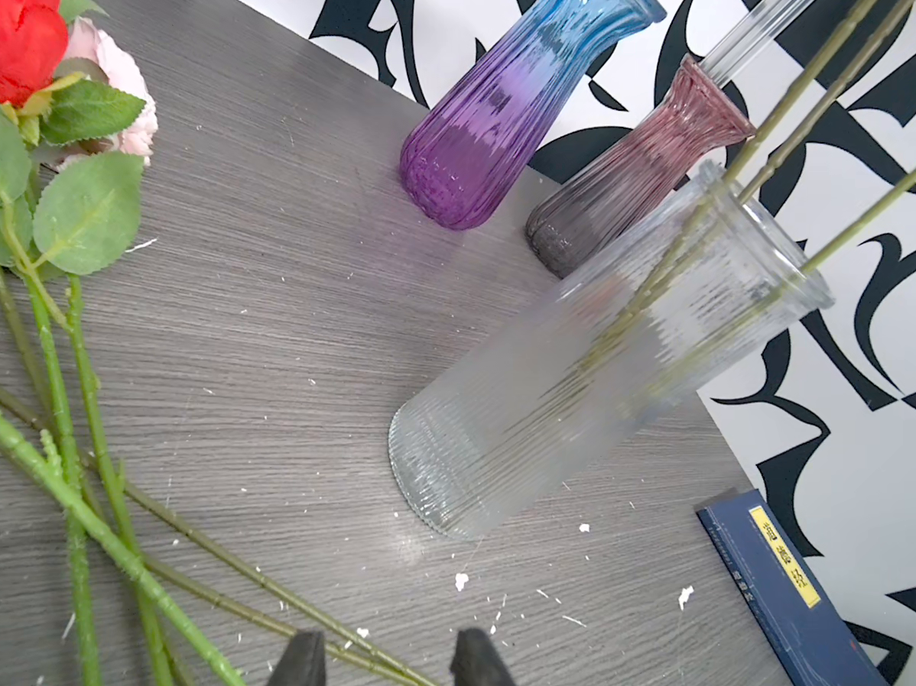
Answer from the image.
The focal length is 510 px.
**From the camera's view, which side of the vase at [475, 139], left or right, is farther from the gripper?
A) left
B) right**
B)

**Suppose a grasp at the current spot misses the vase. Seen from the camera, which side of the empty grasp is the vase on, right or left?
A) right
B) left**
A)

